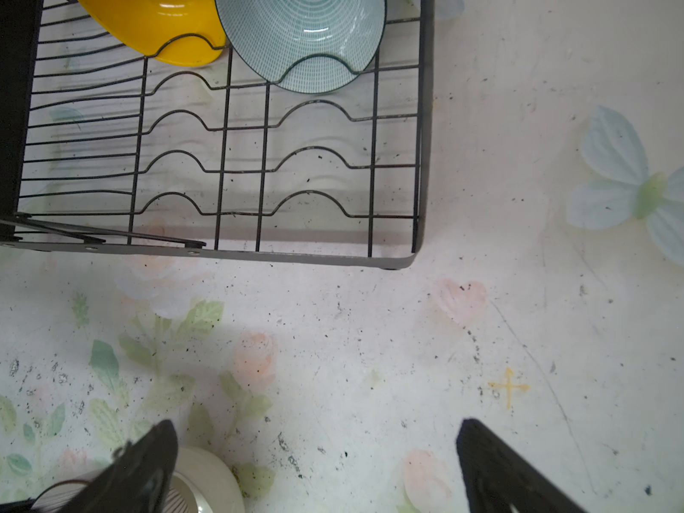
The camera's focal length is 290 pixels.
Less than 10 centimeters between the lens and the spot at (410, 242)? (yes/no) no
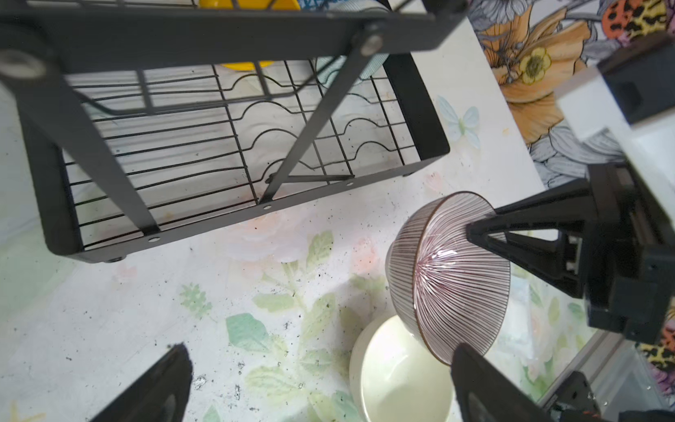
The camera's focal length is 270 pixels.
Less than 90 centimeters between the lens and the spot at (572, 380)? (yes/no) yes
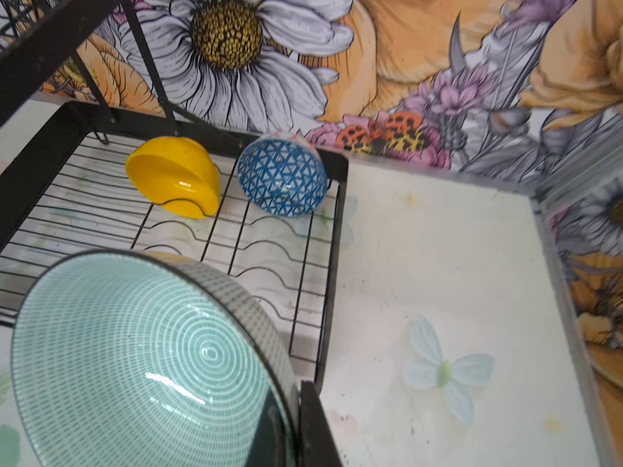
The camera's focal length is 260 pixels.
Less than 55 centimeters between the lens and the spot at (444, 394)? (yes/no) yes
